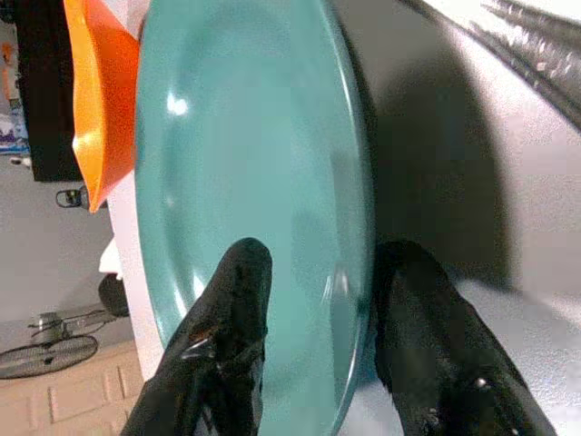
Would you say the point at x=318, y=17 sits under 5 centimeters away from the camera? no
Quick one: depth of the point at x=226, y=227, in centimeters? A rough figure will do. 19 centimeters
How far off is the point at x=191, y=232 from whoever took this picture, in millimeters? 222 millimeters
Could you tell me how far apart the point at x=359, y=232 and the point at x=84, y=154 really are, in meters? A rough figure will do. 0.36 meters
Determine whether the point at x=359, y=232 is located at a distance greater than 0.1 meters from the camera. no
